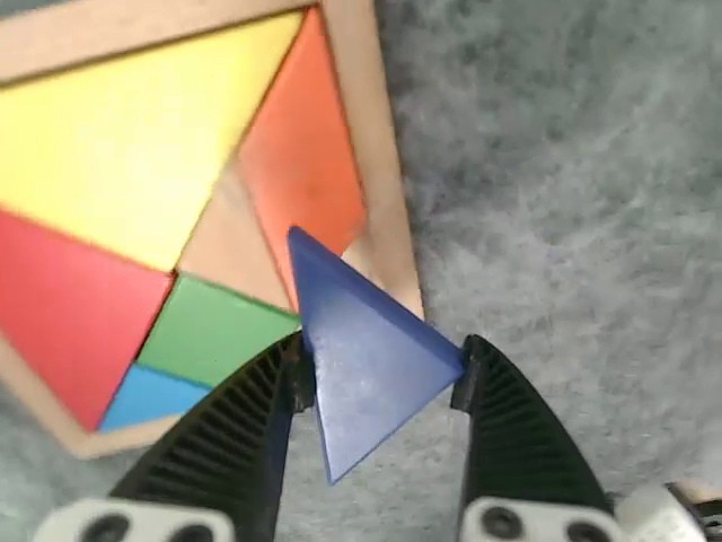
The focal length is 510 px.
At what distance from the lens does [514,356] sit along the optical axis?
176 millimetres

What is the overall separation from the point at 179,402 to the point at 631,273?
147 mm

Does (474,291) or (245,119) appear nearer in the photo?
(245,119)

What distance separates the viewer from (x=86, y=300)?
0.136 m

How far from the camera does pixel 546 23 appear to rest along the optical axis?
0.115m

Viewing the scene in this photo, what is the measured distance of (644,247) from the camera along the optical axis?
0.154m

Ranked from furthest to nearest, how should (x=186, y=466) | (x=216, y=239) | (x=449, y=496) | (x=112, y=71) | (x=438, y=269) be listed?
1. (x=449, y=496)
2. (x=438, y=269)
3. (x=216, y=239)
4. (x=112, y=71)
5. (x=186, y=466)

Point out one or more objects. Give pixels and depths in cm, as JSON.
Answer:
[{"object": "dark blue triangle", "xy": [367, 374], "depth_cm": 11.5}, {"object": "green square", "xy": [216, 332], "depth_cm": 14.5}, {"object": "red triangle", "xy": [68, 317], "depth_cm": 13.8}, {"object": "small light blue triangle", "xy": [152, 395], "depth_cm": 15.7}, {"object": "large yellow triangle", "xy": [137, 136], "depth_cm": 11.3}]

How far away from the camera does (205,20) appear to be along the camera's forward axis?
10.2 centimetres

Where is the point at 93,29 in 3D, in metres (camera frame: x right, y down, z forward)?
(-0.055, -0.048, 0.101)

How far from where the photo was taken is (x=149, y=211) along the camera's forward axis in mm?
123

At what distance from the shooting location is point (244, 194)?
0.123 metres

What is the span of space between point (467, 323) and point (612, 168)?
2.45 inches

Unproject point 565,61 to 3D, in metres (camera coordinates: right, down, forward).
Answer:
(0.046, -0.050, 0.121)

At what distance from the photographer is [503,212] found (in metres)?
0.143

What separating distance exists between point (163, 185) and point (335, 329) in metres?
0.053

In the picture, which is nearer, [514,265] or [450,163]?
[450,163]

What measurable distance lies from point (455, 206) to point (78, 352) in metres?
0.114
